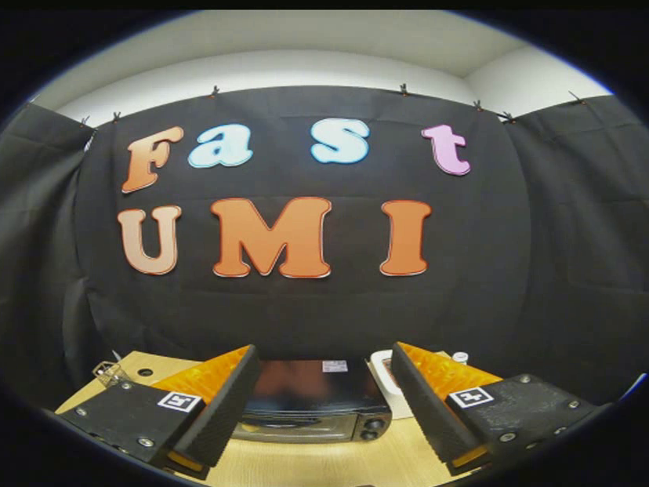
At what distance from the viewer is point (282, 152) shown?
0.80 meters

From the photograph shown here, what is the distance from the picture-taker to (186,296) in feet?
2.58

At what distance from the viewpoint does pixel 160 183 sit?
77.9cm

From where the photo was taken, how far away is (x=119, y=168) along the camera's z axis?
763mm

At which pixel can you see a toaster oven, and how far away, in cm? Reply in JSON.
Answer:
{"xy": [309, 411], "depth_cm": 35.2}

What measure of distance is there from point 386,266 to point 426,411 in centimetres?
75.6

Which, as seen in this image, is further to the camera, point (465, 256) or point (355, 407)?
point (465, 256)

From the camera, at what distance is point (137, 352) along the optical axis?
2.432ft

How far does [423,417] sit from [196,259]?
0.85 metres

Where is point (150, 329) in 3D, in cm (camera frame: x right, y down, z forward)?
(-68.0, 37.1, 77.8)

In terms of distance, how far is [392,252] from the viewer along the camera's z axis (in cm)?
82.1

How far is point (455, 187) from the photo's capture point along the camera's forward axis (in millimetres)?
834

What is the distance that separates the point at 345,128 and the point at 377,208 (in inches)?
13.57

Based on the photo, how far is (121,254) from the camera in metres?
0.77

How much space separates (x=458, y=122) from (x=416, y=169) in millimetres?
360

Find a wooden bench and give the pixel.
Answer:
(317, 462)

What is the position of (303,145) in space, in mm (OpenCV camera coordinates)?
(-69, -379, 806)

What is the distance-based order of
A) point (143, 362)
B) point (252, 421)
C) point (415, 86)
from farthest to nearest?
point (415, 86) → point (143, 362) → point (252, 421)

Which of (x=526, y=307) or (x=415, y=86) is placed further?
(x=415, y=86)
